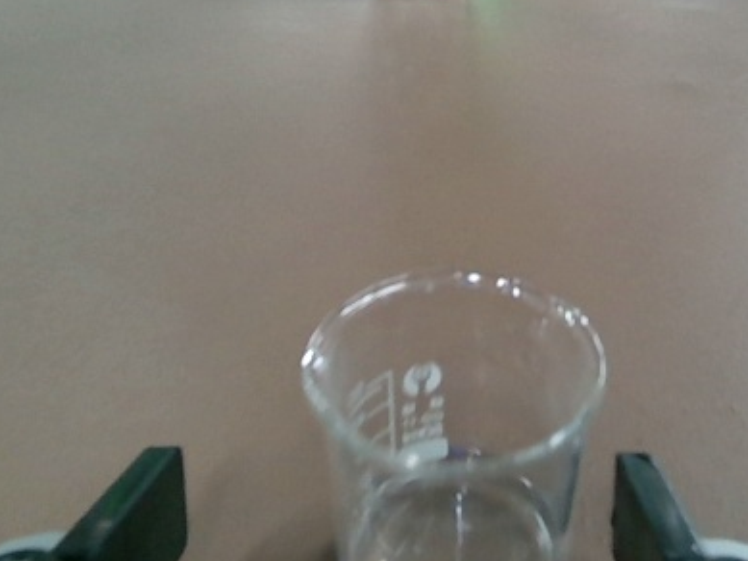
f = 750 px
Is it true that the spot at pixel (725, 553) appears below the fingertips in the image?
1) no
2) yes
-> 2) yes
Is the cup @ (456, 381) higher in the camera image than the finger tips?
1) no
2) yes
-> 2) yes
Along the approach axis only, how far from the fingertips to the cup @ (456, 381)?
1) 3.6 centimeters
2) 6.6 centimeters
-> 1) 3.6 centimeters
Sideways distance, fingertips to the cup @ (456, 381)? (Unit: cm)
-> Right: 1.2 centimeters.
